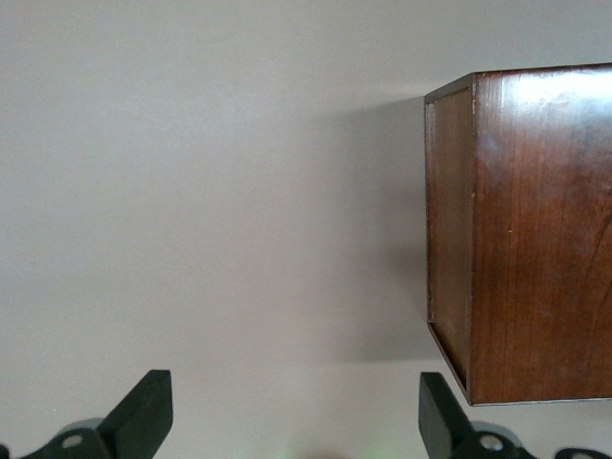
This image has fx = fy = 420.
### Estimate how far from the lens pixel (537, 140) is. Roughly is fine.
roughly 388 mm

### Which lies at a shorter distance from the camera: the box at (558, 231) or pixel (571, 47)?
the box at (558, 231)

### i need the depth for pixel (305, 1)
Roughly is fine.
roughly 572 mm

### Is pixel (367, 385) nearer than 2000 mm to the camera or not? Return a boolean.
true

